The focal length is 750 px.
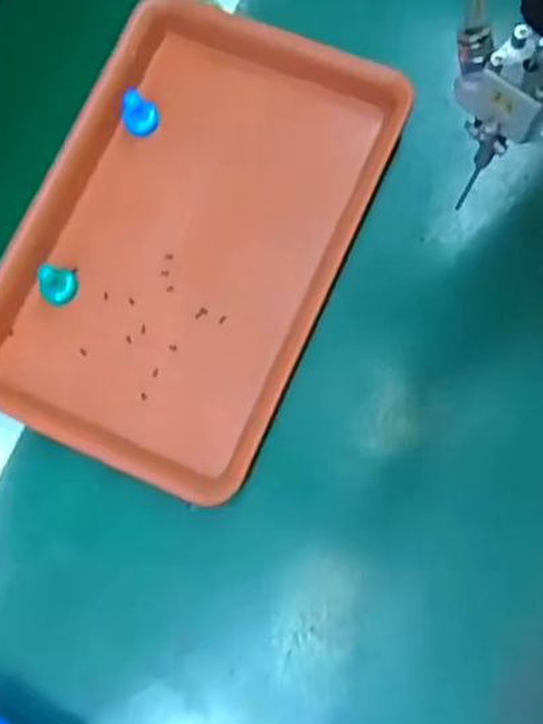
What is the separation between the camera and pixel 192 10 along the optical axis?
0.412 m

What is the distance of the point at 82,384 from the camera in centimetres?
38.8

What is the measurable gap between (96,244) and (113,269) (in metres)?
0.017

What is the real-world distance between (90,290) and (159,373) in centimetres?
5.9

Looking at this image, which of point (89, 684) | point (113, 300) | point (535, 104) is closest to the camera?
point (535, 104)

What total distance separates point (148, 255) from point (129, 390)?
0.242 ft

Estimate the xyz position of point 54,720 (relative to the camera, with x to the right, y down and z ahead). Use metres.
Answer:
(-0.103, 0.170, 0.357)

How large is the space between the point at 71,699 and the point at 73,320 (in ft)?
0.612

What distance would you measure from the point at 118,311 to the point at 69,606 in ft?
0.495

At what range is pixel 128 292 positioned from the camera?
0.398 meters

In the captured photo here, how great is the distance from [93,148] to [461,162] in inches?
7.76

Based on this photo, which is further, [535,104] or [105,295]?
[105,295]

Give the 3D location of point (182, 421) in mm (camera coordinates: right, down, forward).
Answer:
(-45, 30, 380)

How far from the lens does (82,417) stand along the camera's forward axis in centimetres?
38.1

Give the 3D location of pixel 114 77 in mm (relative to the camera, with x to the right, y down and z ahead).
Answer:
(-84, -152, 407)

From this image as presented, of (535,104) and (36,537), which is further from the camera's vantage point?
(36,537)

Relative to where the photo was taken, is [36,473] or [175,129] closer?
[36,473]

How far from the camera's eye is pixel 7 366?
38.9 centimetres

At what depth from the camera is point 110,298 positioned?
0.398m

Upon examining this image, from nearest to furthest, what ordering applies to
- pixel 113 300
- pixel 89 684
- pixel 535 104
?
pixel 535 104 → pixel 89 684 → pixel 113 300

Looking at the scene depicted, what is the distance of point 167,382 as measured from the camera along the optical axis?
385 mm

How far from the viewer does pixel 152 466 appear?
36.2cm

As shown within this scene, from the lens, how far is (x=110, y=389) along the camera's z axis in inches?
15.24
